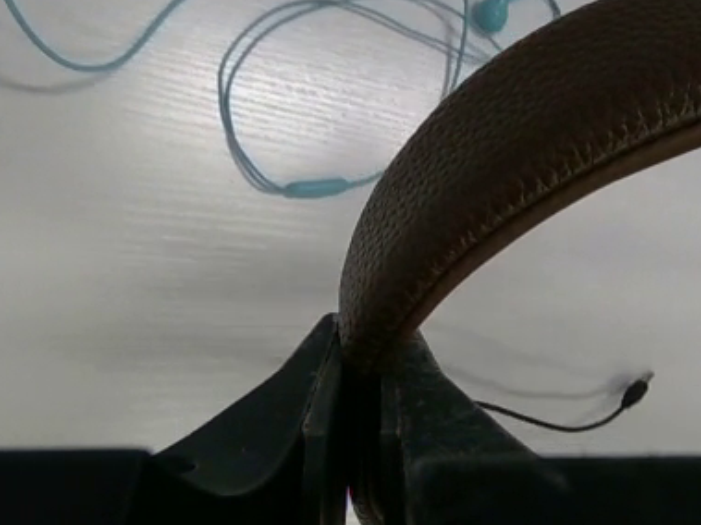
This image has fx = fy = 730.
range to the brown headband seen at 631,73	9.3 centimetres.
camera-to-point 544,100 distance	9.8 centimetres.
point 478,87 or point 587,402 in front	Point 478,87.
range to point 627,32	9.8 centimetres.
